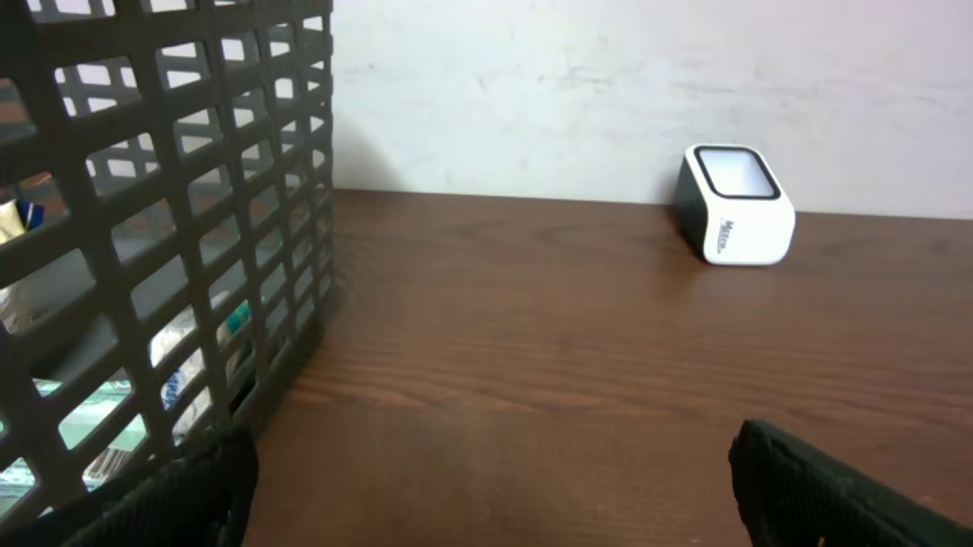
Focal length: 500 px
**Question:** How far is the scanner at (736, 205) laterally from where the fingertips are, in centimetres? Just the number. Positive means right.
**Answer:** 23.2

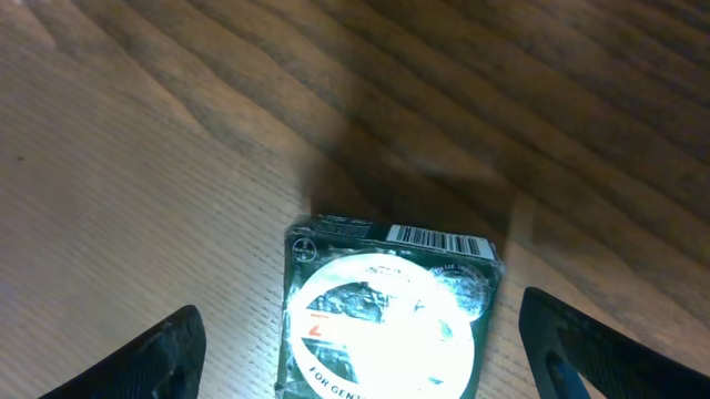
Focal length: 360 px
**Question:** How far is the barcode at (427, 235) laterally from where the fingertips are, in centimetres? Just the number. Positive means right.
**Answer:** 2.4

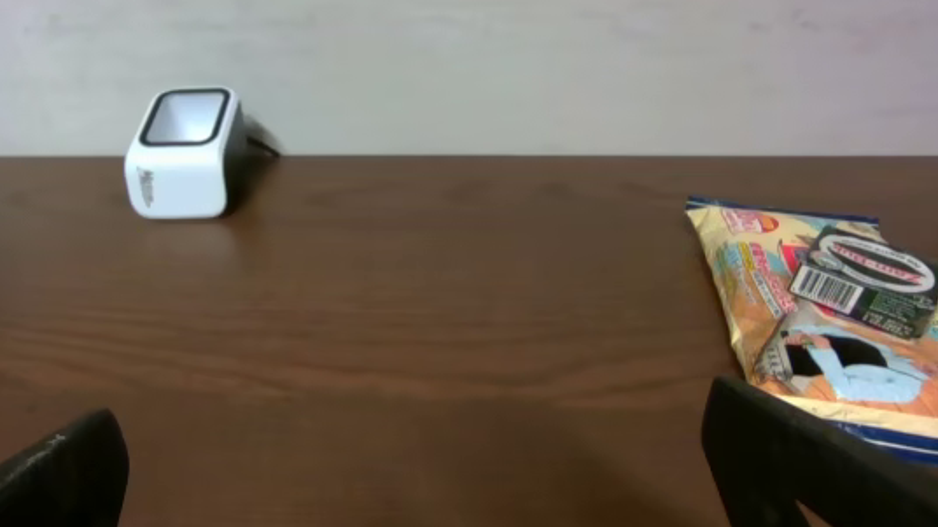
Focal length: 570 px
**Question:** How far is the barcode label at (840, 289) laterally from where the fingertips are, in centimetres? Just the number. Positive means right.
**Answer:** 24.7

